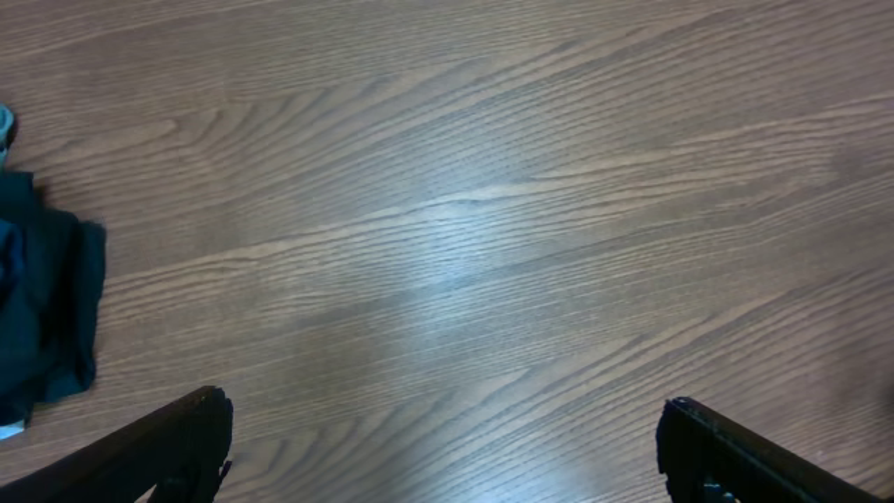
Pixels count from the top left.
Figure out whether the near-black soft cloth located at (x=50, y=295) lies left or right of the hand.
Left.
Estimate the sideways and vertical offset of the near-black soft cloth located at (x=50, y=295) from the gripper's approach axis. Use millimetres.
280 mm to the left, then 94 mm down.
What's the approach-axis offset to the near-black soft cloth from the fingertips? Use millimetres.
199 mm.
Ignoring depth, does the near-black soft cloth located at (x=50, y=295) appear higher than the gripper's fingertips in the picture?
Yes.
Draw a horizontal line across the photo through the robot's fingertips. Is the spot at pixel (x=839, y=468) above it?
No.
